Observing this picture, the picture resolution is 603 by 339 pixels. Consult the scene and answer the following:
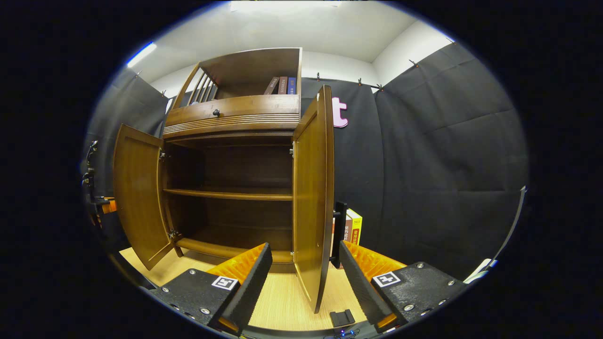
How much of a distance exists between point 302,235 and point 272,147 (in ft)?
1.84

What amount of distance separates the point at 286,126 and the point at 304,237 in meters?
0.37

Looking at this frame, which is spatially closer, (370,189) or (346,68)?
(370,189)

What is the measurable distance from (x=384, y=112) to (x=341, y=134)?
0.48 metres

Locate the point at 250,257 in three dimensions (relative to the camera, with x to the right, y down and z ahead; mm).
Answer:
(-47, 87, 110)

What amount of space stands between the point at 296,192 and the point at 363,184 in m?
0.80

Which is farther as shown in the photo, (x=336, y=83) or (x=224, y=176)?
(x=336, y=83)

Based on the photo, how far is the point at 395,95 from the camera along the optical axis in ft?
2.98

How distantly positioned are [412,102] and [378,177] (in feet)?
2.36

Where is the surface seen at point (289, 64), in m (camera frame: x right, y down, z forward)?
(-0.082, -0.748, 0.685)

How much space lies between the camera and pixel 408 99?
0.78 meters

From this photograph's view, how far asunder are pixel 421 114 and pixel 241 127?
105.4 centimetres

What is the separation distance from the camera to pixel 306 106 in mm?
1104

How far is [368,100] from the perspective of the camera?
3.672ft

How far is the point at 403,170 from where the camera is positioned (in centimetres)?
87.3

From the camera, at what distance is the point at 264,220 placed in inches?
29.58

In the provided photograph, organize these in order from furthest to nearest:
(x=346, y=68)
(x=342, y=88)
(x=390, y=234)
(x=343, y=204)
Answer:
1. (x=346, y=68)
2. (x=342, y=88)
3. (x=390, y=234)
4. (x=343, y=204)

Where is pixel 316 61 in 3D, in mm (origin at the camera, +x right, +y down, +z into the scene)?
(214, -1894, 1658)

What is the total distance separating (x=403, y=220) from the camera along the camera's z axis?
81.9cm

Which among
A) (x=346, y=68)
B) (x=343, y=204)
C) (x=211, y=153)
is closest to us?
(x=343, y=204)

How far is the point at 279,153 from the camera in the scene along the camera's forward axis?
77.1 cm

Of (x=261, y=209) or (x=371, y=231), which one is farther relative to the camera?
(x=371, y=231)

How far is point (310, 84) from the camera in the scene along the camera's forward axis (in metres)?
1.14
